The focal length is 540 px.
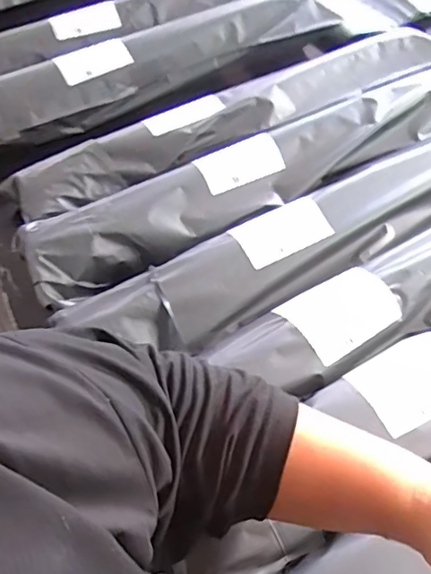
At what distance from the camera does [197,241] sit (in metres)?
0.658

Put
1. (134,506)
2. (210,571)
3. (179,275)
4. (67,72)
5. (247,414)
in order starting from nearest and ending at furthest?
(134,506)
(247,414)
(210,571)
(179,275)
(67,72)

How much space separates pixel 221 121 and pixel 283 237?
0.711ft

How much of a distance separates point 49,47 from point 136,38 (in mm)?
137

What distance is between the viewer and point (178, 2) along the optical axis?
0.950 meters

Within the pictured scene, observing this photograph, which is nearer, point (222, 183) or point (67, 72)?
point (222, 183)

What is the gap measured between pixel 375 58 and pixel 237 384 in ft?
2.088

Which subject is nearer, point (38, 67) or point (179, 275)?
point (179, 275)

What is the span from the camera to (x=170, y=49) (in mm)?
879

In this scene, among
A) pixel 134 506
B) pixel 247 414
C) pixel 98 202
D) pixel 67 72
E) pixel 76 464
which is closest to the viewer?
pixel 76 464

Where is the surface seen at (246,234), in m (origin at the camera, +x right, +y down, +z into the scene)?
(0.037, -0.060, 0.638)

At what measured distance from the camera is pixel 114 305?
585mm

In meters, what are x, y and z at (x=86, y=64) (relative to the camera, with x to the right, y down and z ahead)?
(-0.198, -0.339, 0.865)

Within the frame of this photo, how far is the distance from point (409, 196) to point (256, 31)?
42.6cm

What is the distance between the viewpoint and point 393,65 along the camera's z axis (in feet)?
2.669

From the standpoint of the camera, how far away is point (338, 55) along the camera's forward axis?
32.69 inches

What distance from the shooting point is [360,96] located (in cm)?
76.9

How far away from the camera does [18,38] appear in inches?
34.43

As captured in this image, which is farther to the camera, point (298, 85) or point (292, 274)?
point (298, 85)

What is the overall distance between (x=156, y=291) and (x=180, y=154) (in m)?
0.234

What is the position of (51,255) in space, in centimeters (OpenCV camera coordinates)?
(-18.8, -3.5, 63.3)

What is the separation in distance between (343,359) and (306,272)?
0.422ft

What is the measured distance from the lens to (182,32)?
0.890 metres
